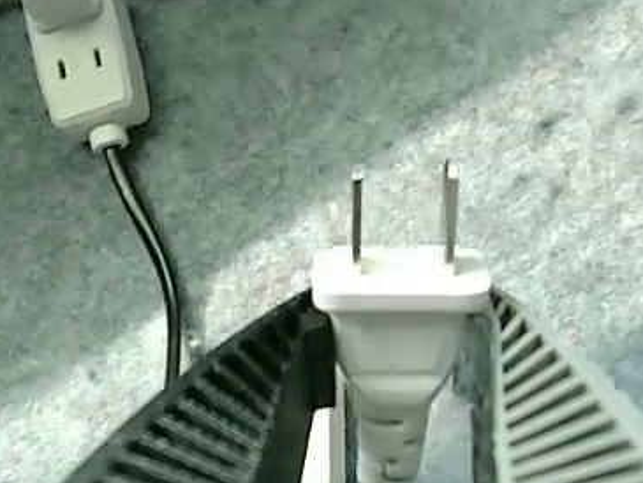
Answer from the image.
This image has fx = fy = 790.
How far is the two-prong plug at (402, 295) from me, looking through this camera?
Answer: roughly 11.6 centimeters
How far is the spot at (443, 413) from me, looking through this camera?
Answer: roughly 23.2 centimeters
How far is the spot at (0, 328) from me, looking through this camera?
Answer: roughly 25.9 centimeters
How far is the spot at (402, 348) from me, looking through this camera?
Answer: roughly 12.1 centimeters
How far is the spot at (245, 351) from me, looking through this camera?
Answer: roughly 11.3 centimeters
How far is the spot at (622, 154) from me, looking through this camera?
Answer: roughly 24.5 centimeters
